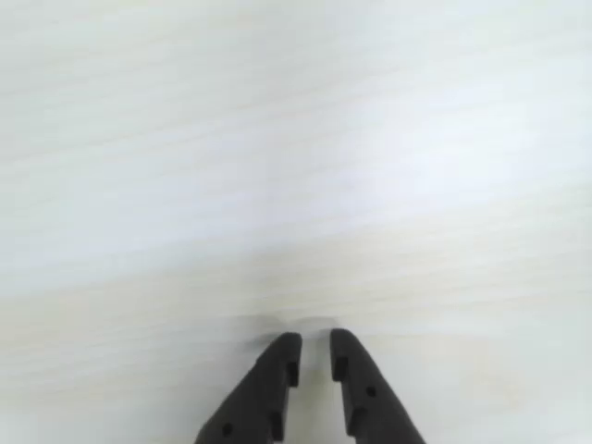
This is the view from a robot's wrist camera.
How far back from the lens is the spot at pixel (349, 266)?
Approximately 0.133 m
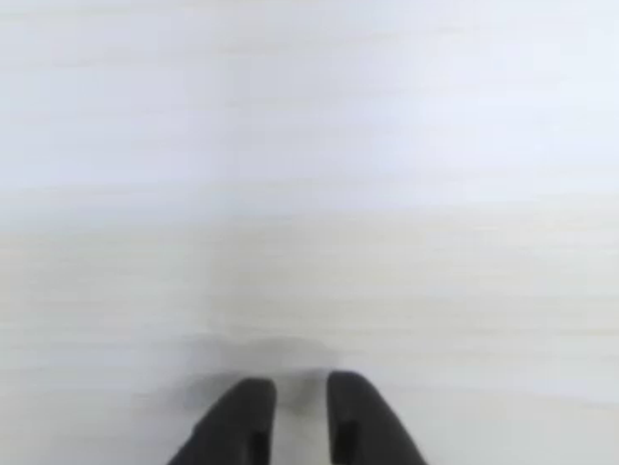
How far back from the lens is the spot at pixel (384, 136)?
Approximately 0.137 m
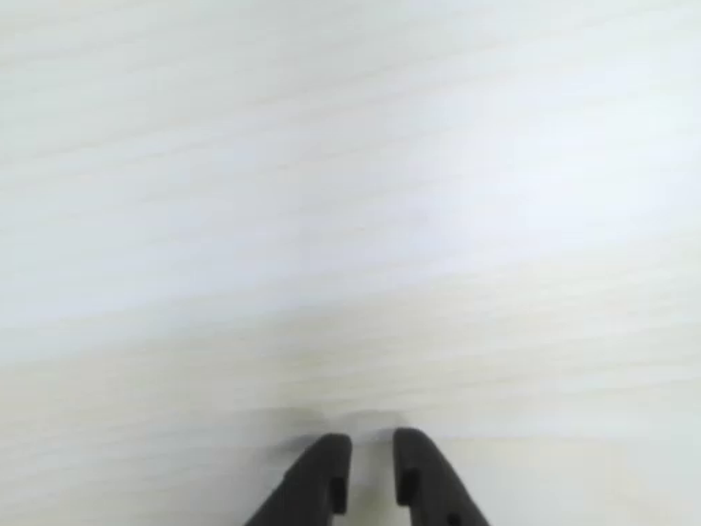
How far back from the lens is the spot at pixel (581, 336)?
Approximately 0.136 m
